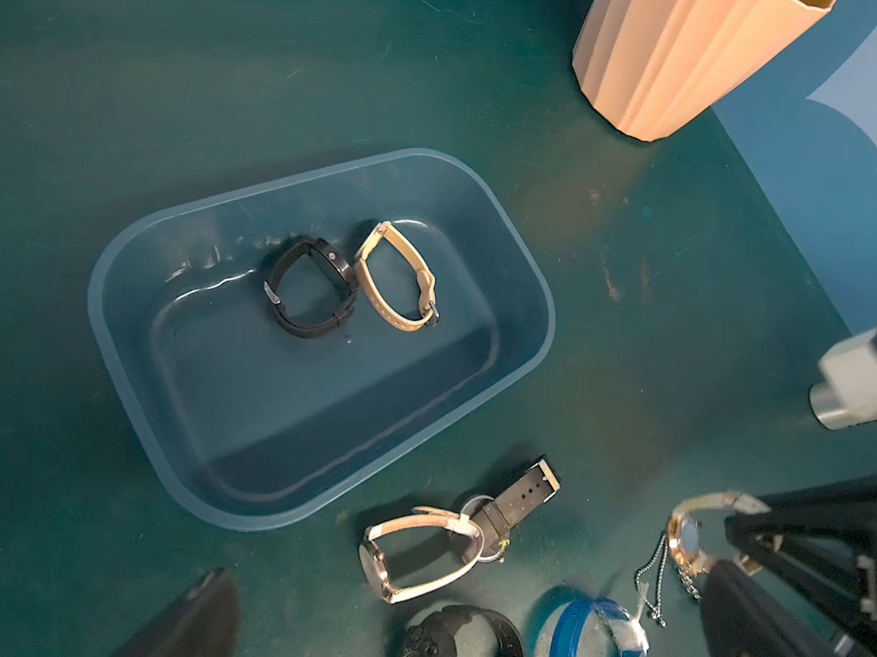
Estimate the straight-line distance from the gripper tips to the black watch at 338,268. 22.3 centimetres
the beige watch at 384,230 less than 40 centimetres from the end effector fingertips Yes
